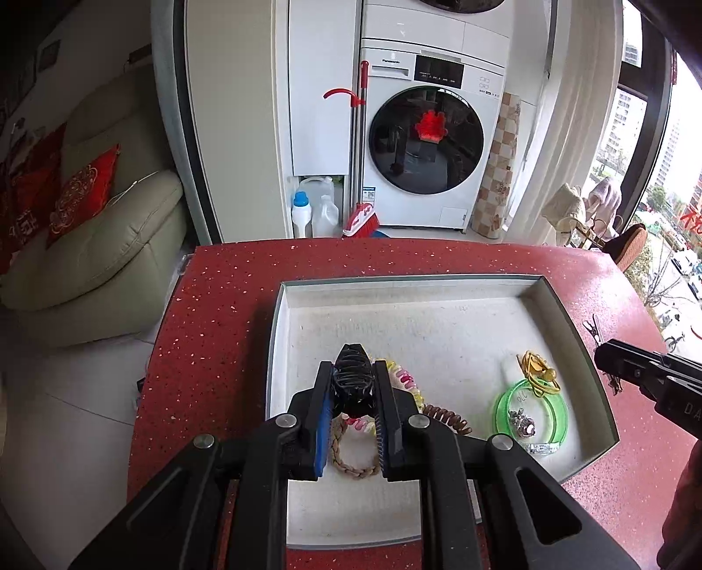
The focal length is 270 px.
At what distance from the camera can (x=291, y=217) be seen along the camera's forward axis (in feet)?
3.321

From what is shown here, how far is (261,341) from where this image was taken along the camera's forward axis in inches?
9.44

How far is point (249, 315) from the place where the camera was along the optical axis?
259mm

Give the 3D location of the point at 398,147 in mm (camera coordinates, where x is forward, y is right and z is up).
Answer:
(963, 177, 615)

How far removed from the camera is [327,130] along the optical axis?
0.928 m

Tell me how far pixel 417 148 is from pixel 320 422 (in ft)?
3.721

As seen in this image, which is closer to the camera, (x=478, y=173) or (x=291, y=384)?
(x=291, y=384)

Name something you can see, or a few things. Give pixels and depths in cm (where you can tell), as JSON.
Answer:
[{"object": "green bangle", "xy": [531, 415]}, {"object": "washer", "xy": [426, 136], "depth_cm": 92.3}, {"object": "sofa", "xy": [97, 246]}, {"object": "gold ornament", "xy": [538, 371], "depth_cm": 20.5}, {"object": "braided bracelet", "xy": [353, 465]}, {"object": "grey tray", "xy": [563, 318], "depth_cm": 22.9}]

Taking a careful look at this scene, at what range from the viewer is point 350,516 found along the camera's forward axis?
0.466 ft

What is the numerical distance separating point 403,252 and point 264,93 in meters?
0.629

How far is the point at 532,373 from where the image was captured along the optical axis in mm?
199

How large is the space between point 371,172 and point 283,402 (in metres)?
1.051

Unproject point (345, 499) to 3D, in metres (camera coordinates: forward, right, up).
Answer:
(0.151, -0.006, -0.139)

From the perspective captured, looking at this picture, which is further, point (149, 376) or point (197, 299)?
point (197, 299)

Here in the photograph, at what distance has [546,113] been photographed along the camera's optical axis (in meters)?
0.889

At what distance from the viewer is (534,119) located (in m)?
0.950

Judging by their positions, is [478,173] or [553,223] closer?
[553,223]

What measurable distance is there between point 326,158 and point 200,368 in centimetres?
104.5
